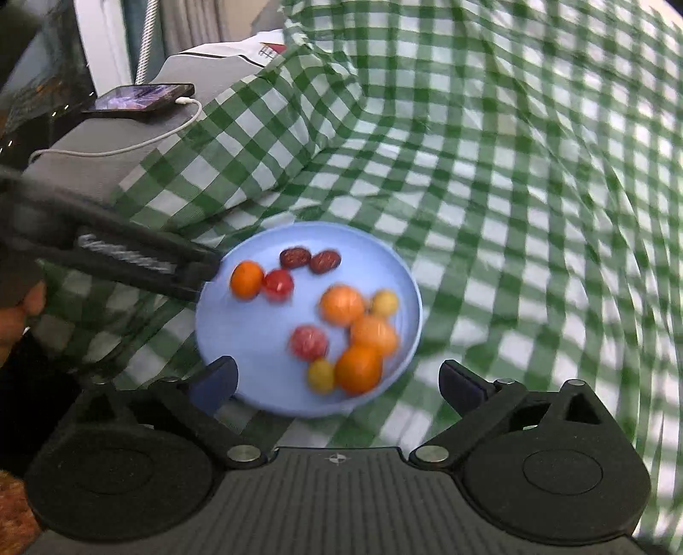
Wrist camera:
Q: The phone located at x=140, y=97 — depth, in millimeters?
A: Its depth is about 270mm.
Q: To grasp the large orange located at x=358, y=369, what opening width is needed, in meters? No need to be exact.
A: That'd be about 0.04m.
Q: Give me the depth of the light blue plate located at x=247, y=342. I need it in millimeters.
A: Depth: 270mm.
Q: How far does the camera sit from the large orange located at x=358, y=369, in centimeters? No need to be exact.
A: I'd say 23cm.
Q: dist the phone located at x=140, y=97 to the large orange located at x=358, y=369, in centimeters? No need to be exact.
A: I'd say 37cm.
